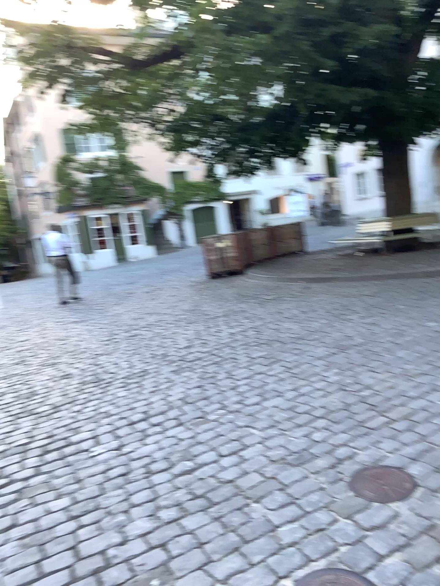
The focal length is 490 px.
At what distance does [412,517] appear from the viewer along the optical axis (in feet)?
6.55

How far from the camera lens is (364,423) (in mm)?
2891

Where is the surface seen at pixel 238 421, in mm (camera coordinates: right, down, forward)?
(127, 880, 3168)

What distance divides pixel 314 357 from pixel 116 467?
2102 millimetres

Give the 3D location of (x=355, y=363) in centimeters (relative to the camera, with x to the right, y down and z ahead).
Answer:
(111, 63, 396)

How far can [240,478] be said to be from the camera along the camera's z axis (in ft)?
8.11

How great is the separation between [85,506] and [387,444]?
1.61 meters

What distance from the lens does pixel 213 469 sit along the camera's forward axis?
261cm

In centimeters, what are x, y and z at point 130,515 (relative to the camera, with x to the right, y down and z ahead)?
(-42, 109, 230)

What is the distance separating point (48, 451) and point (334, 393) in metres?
1.95

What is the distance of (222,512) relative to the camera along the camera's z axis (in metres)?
2.20

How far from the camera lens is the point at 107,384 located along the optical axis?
4316 millimetres

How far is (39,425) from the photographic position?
3.56 metres

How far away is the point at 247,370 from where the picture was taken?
414cm

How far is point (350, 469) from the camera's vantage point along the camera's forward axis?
95.0 inches

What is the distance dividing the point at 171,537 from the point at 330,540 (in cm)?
67
